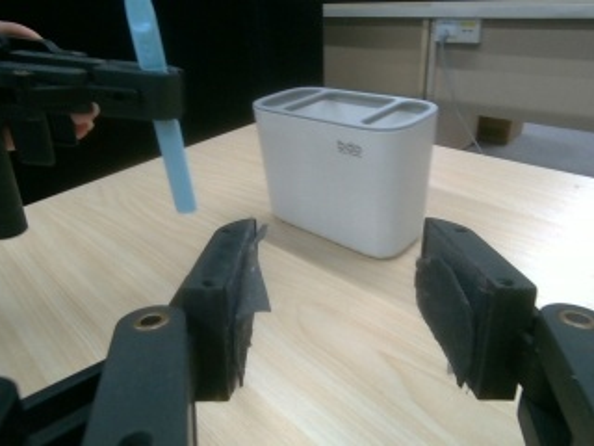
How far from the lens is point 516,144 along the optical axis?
6.902 ft

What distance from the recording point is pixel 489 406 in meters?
0.211

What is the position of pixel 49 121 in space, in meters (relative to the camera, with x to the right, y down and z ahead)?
(-0.135, -0.055, 0.222)

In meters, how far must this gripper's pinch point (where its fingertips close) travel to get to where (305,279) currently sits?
0.205

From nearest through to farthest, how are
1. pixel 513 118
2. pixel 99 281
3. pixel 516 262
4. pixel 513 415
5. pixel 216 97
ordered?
pixel 513 415, pixel 516 262, pixel 99 281, pixel 216 97, pixel 513 118

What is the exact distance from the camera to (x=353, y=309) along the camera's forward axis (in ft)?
0.923

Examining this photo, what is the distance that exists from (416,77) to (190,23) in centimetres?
90.8

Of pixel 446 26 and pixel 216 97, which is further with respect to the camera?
pixel 446 26

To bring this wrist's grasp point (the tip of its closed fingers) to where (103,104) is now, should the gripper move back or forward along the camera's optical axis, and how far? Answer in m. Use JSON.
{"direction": "forward", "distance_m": 0.085}

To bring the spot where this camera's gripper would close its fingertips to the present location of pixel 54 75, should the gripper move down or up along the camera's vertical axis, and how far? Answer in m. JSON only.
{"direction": "up", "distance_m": 0.074}

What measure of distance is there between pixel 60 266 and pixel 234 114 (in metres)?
0.942

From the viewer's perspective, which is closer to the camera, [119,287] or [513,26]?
[119,287]

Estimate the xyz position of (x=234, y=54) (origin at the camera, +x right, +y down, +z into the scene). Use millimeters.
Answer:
(-181, -491, 1179)

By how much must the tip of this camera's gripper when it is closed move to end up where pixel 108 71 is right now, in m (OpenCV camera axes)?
(-0.101, -0.079, 0.082)

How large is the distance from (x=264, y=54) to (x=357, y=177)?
109.7 cm

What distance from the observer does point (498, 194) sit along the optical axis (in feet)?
1.325

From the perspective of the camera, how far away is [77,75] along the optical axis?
18.8 cm

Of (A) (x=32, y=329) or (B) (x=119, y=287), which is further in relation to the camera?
(B) (x=119, y=287)

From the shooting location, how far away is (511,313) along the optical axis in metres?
0.070

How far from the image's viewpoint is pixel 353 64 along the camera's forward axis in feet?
5.693

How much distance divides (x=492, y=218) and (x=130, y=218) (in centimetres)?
35.8

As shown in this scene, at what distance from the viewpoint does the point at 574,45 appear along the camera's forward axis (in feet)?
4.138

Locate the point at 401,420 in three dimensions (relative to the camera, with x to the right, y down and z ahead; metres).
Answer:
(0.055, 0.103, 0.209)

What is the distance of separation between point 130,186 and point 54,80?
31.8cm

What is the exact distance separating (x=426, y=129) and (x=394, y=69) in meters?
1.476

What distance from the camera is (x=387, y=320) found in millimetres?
270

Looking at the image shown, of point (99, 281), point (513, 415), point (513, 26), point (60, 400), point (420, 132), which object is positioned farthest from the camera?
point (513, 26)
